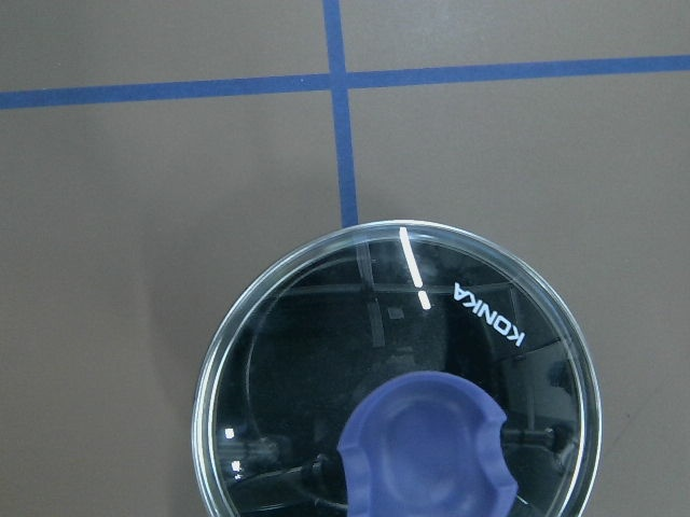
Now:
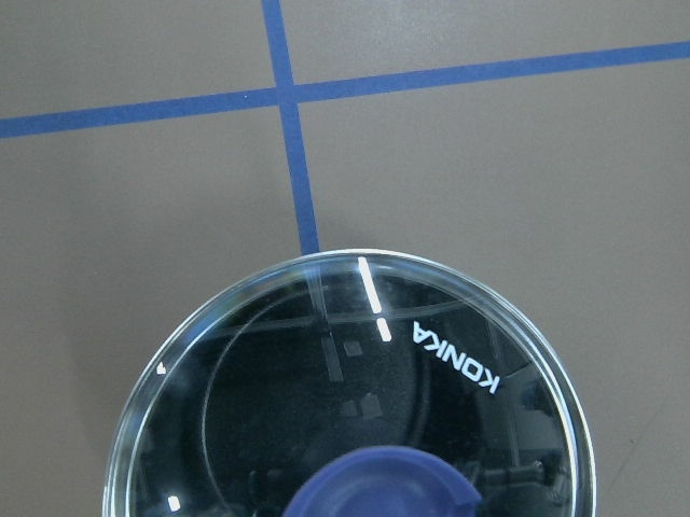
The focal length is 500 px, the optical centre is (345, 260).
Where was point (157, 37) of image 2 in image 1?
[226, 21]
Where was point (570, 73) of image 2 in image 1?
[599, 77]
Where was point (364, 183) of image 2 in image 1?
[403, 166]
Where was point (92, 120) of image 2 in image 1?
[164, 93]
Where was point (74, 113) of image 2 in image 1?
[149, 86]
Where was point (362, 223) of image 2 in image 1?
[399, 202]
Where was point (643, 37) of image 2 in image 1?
[669, 47]
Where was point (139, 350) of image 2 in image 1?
[194, 301]
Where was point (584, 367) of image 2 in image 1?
[591, 346]
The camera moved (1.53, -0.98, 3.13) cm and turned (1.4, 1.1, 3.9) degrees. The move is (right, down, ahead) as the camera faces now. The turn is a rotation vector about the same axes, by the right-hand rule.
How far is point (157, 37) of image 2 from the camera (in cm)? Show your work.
Match in image 1: (226, 21)
Lens distortion: small
With the camera's turn undone = (226, 21) rotated by (-1.4, -1.1, -3.9) degrees = (202, 44)
Parallax in x = 202 - 157 = 45 px
Pixels from centre = 202 - 345 = -143 px
Depth = (focal length * move right - pixels from centre * move ahead) / parallax = (500 * 1.53 - (-143) * 3.13) / 45 = (765 - (-447.59)) / 45 = 1212.59 / 45 = 26.9 cm
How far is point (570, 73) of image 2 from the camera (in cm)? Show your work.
Match in image 1: (599, 77)
Lens distortion: small
With the camera's turn undone = (599, 77) rotated by (-1.4, -1.1, -3.9) degrees = (573, 76)
Parallax in x = 573 - 570 = 3 px, too small to triangulate
Estimated depth ~ 29.4 cm
